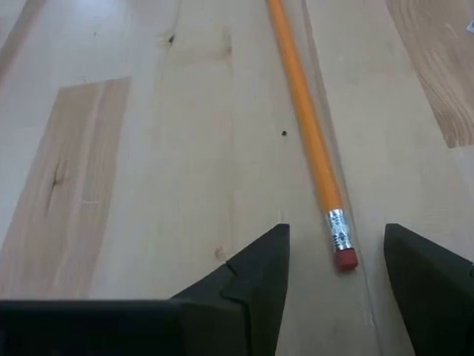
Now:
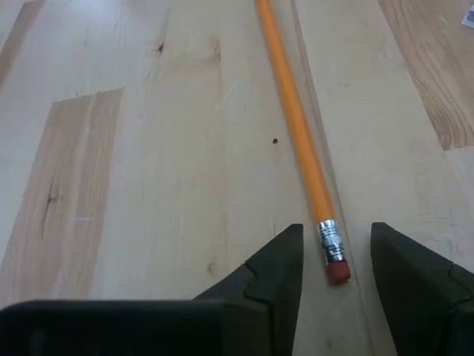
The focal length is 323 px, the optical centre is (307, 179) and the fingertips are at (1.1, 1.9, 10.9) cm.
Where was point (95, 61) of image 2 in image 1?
[104, 50]
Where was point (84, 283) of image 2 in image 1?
[88, 267]
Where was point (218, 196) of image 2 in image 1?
[226, 186]
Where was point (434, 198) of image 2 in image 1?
[440, 194]
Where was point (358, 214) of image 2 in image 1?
[366, 208]
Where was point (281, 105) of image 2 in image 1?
[290, 99]
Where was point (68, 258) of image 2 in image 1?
[73, 240]
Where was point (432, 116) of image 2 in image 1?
[438, 115]
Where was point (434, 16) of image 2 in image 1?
[440, 22]
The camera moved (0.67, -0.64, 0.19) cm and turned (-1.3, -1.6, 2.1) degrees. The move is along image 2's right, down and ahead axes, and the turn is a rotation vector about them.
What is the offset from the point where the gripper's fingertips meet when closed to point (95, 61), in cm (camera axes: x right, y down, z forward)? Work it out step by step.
In image 1: (104, 50)
Lens distortion: small
Corrected for the turn = (104, 50) rotated by (1.3, 1.6, -2.1) degrees = (110, 51)
Parallax in x = 110 - 95 = 15 px
Pixels from centre = 110 - 307 = -197 px
Depth = (focal length * move right - pixels from centre * move ahead) / parallax = (323 * 0.67 - (-197) * 0.19) / 15 = (216.41 - (-37.43)) / 15 = 253.84 / 15 = 16.9 cm
Right of the camera = (x - centre x) * depth / focal length = (95 - 307) * 16.9 / 323 = -11.1 cm
Down from the camera = (y - centre y) * depth / focal length = (61 - 179) * 16.9 / 323 = -6.2 cm
From the fingertips = (right, down, depth) - fingertips = (-11.1, -6.2, 16.9) - (1.1, 1.9, 10.9) = (-12.2, -8.1, 6.0) cm
Between the fingers? no
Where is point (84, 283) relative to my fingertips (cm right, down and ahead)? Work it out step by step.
In image 1: (88, 267)
Lens distortion: small
Corrected for the turn = (88, 267) rotated by (1.3, 1.6, -2.1) degrees = (105, 265)
Parallax in x = 105 - 84 = 21 px
Pixels from centre = 105 - 307 = -202 px
Depth = (focal length * move right - pixels from centre * move ahead) / parallax = (323 * 0.67 - (-202) * 0.19) / 21 = (216.41 - (-38.38)) / 21 = 254.79 / 21 = 12.1 cm
Right of the camera = (x - centre x) * depth / focal length = (84 - 307) * 12.1 / 323 = -8.4 cm
Down from the camera = (y - centre y) * depth / focal length = (283 - 179) * 12.1 / 323 = 3.9 cm
From the fingertips = (right, down, depth) - fingertips = (-8.4, 3.9, 12.1) - (1.1, 1.9, 10.9) = (-9.5, 2.0, 1.2) cm
Between the fingers? no
